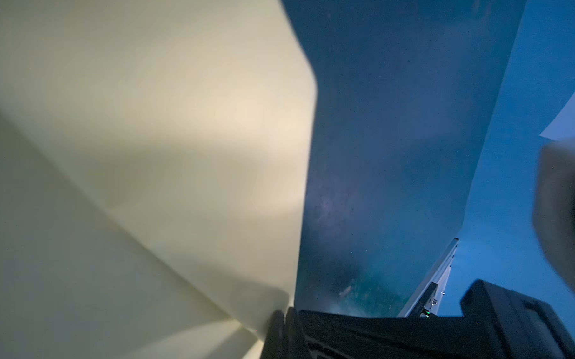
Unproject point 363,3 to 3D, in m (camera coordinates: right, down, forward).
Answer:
(0.030, -0.065, 0.087)

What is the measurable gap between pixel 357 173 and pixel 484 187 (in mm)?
419

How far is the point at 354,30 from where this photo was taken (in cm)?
8.6

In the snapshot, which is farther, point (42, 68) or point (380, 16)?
point (380, 16)

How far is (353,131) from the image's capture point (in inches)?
4.04

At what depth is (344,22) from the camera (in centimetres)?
8.1

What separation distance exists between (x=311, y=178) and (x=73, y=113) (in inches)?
2.95

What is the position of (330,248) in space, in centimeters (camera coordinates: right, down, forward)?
(2.4, 3.6, 11.9)

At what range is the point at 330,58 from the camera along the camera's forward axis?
7.8 centimetres

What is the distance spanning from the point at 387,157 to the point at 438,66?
8.1cm

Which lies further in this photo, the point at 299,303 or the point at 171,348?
the point at 299,303

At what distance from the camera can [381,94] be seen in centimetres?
11.1

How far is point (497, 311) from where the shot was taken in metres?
0.09

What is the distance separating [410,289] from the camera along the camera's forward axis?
0.28 meters

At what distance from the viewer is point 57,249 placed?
45 mm

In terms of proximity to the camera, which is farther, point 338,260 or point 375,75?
point 338,260

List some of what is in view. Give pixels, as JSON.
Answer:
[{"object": "paper", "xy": [148, 151]}]

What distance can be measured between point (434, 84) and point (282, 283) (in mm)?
169
